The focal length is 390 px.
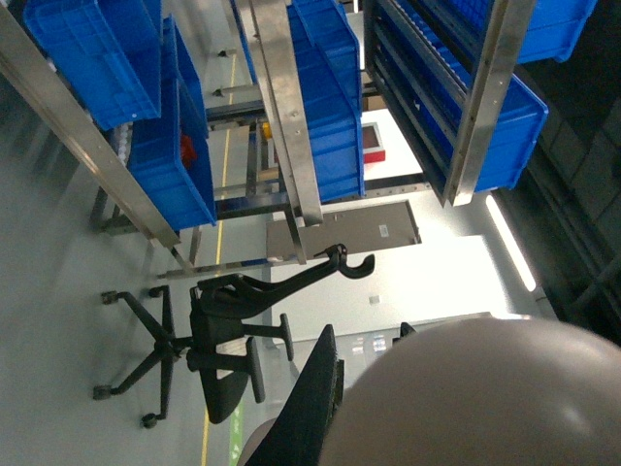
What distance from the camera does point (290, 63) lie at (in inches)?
38.37

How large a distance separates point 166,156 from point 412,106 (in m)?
1.04

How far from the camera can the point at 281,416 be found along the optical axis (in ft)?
0.25

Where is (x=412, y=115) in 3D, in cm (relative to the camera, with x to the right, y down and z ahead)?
(39.6, -54.0, 165.5)

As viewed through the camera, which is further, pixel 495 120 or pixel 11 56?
pixel 495 120

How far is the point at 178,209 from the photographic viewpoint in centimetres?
144.6

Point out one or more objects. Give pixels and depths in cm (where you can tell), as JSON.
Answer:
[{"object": "black office chair", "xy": [223, 336]}, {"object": "tray", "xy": [508, 138], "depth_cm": 123.6}]

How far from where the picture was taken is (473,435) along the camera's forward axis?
0.180 feet

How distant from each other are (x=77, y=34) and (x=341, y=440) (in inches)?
44.78

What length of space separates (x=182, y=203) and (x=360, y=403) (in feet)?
4.79

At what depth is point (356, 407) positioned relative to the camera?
66 mm

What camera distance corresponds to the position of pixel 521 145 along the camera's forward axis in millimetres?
1272

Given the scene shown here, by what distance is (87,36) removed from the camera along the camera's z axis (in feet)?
2.98

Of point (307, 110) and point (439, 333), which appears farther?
point (307, 110)

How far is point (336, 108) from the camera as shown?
1.18m

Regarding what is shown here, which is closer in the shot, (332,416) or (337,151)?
(332,416)

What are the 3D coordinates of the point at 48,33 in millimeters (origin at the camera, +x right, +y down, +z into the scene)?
(-626, -481, 888)

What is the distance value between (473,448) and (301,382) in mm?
39
